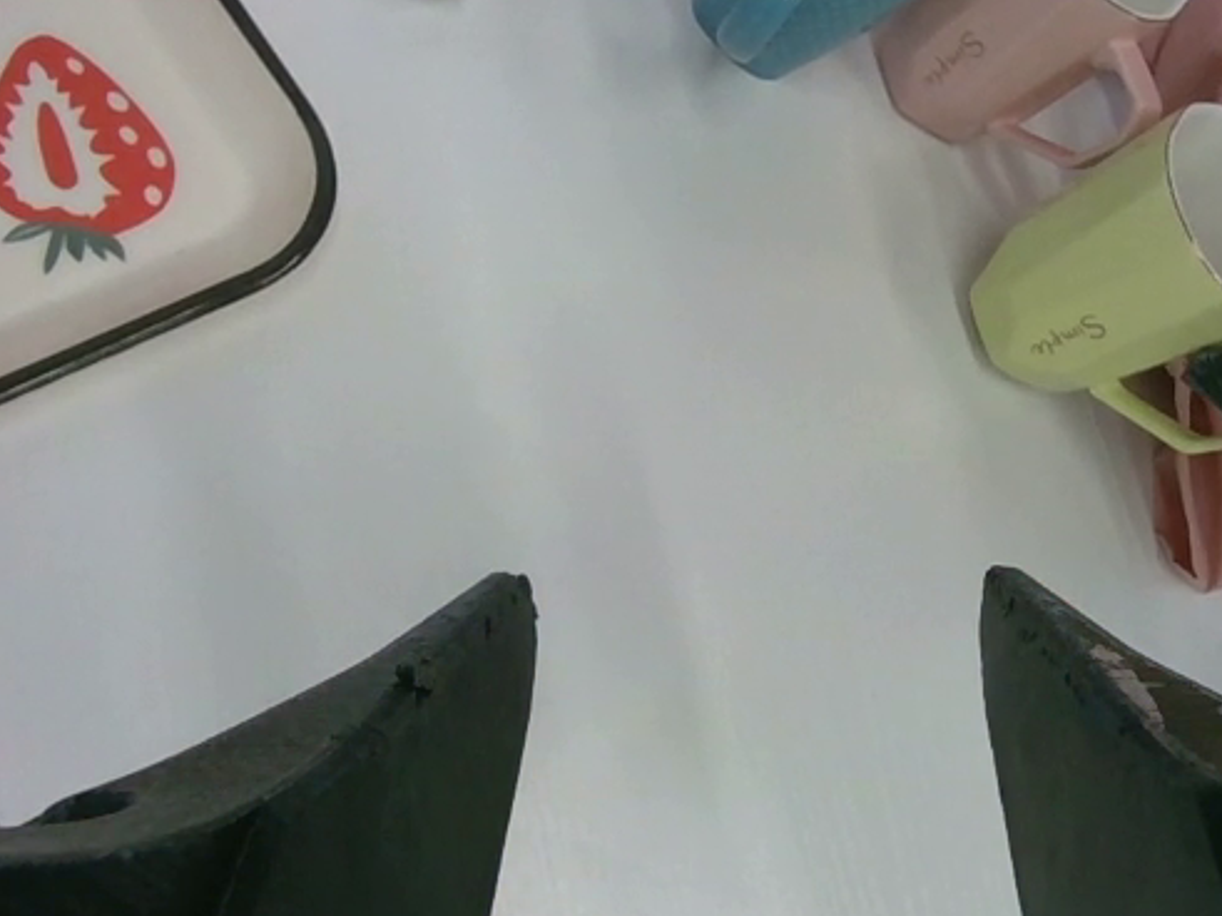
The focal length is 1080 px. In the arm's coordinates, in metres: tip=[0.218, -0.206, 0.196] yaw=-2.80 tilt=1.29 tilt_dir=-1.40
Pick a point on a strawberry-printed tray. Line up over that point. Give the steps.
Strawberry-printed tray: pixel (16, 163)
Going straight down, the gripper lands at: (429, 735)
Offset right in the picture ≈ -0.125 m
Offset up in the picture ≈ 0.142 m
Picture right, in the arm's axes = (cos(yaw), sin(yaw)) = (cos(-2.80), sin(-2.80)) = (-0.942, -0.335)
Picture up, in the arm's axes = (-sin(yaw), cos(yaw)) = (0.335, -0.942)
Move = offset right × picture right + offset up × picture up = -0.125 × (-0.942, -0.335) + 0.142 × (0.335, -0.942) = (0.165, -0.092) m
New position = tip + move = (0.218, -0.206) + (0.165, -0.092) = (0.383, -0.298) m
Length of the move = √(0.165² + (-0.092)²) = 0.189 m
Lined up before moving (within 0.02 m)? 0.189 ≥ 0.02, so no
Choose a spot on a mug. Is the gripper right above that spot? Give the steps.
Mug: pixel (1158, 262)
Going straight down, the gripper lands at: (429, 735)
Offset right in the picture ≈ 0.201 m
Offset up in the picture ≈ 0.154 m
Picture right, in the arm's axes = (cos(yaw), sin(yaw)) = (cos(-2.80), sin(-2.80)) = (-0.942, -0.335)
Picture up, in the arm's axes = (-sin(yaw), cos(yaw)) = (0.335, -0.942)
Move = offset right × picture right + offset up × picture up = 0.201 × (-0.942, -0.335) + 0.154 × (0.335, -0.942) = (-0.138, -0.212) m
New position = tip + move = (0.218, -0.206) + (-0.138, -0.212) = (0.080, -0.418) m
Length of the move = √((-0.138)² + (-0.212)²) = 0.253 m
Lined up (within 0.02 m)? 0.253 ≥ 0.02, so no
